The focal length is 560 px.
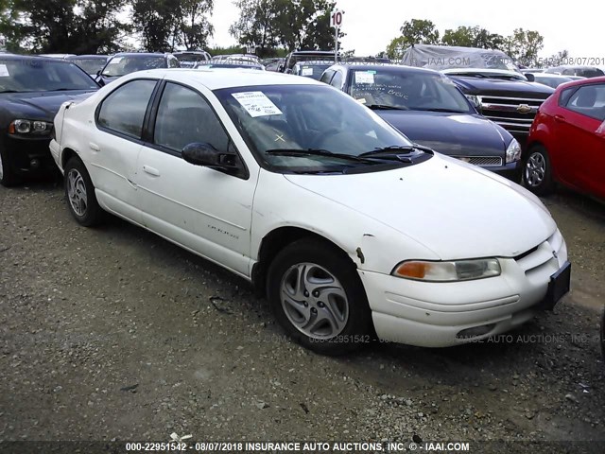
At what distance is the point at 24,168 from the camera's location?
6.16 m

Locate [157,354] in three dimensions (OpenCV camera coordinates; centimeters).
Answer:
(-83, 73, 321)

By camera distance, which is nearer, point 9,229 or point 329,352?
point 329,352

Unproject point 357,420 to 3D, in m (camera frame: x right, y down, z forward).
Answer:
(0.27, 0.93, 2.68)

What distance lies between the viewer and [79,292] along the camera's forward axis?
3926 mm

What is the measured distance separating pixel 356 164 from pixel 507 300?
1219mm

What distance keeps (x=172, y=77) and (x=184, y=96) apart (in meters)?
0.32

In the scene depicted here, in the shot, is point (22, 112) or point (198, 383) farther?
point (22, 112)

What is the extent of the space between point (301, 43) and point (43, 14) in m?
28.4

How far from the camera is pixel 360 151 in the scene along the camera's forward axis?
12.0ft

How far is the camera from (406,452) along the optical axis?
2.49 metres

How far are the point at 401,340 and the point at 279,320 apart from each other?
31.1 inches

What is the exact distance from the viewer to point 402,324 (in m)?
2.83

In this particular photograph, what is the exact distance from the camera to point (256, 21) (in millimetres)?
59938

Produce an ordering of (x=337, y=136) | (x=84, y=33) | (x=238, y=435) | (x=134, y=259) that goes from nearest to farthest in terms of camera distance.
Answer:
(x=238, y=435) < (x=337, y=136) < (x=134, y=259) < (x=84, y=33)

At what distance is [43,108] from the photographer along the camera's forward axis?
6238 millimetres

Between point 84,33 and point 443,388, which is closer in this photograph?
point 443,388

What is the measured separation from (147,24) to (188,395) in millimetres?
51714

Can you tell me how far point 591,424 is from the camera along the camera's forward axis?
2.68 metres

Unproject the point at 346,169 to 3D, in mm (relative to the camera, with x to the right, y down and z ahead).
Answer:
(265, -344, 3367)

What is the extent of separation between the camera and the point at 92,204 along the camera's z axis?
16.0 feet

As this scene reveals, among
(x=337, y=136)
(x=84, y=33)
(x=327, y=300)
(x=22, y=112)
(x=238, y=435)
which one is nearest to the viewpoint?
(x=238, y=435)

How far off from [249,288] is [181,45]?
5375 cm
